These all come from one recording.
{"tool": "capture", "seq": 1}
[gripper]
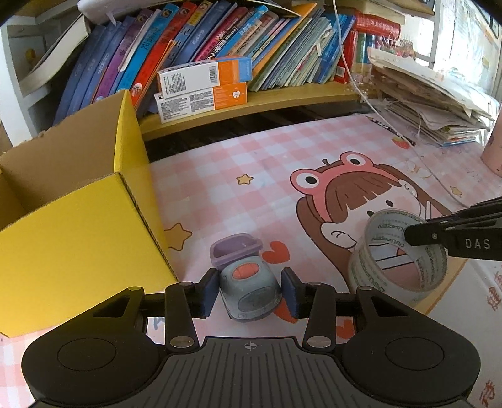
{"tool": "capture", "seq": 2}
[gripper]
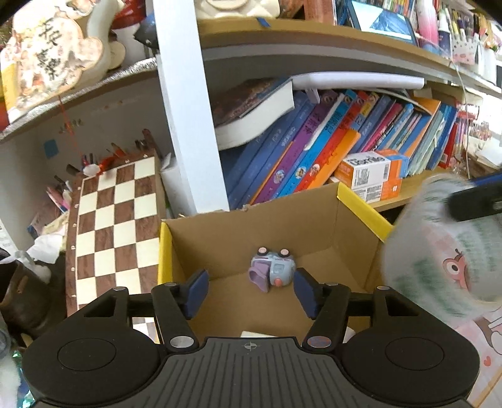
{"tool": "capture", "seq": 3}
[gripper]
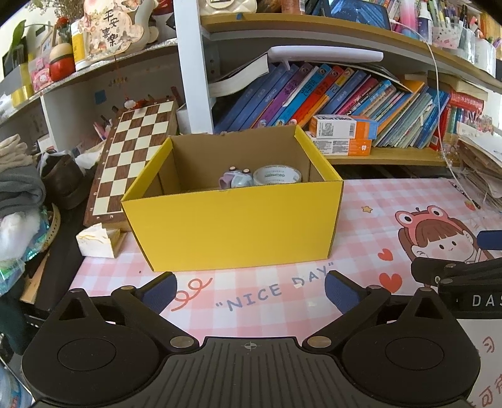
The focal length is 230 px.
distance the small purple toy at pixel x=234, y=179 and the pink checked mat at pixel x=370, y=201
The straight-line distance between the small purple toy at pixel x=234, y=179 and the pink checked mat at pixel x=370, y=201 is 0.255 m.
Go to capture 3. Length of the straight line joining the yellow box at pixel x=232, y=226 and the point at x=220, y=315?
The distance separating the yellow box at pixel x=232, y=226 and the point at x=220, y=315 is roughly 0.101 m.
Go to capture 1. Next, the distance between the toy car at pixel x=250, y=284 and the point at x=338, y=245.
From the toy car at pixel x=250, y=284 to the point at x=338, y=245 it is 0.117 m.
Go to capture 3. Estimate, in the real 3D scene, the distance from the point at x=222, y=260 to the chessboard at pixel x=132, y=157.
distance from the point at x=222, y=260 to the chessboard at pixel x=132, y=157 is roughly 0.258 m
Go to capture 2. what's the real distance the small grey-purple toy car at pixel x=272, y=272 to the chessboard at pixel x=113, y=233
A string stretched from the small grey-purple toy car at pixel x=272, y=272 to the chessboard at pixel x=113, y=233 would measure 0.207 m.
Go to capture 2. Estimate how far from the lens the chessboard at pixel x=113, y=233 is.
The camera's distance to the chessboard at pixel x=113, y=233 comes out to 0.253 m.
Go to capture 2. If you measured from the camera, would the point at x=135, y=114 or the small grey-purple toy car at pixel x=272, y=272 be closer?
Of the point at x=135, y=114 and the small grey-purple toy car at pixel x=272, y=272, the one in front from the camera's view is the small grey-purple toy car at pixel x=272, y=272.
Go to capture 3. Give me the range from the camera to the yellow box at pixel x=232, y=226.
Looking through the camera, the yellow box at pixel x=232, y=226 is about 0.251 m away.
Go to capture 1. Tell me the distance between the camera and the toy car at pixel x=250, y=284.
The camera's distance to the toy car at pixel x=250, y=284 comes out to 0.130 m.
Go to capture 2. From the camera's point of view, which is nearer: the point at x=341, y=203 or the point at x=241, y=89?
Of the point at x=341, y=203 and the point at x=241, y=89, the lower depth value goes to the point at x=341, y=203.
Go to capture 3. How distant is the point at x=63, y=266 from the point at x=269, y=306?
Measured point to point, the point at x=269, y=306 and the point at x=63, y=266 are 0.317 m apart.
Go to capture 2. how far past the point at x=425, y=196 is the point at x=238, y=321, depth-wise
The difference in camera distance, the point at x=238, y=321 minus the point at x=425, y=196, is 0.186 m.
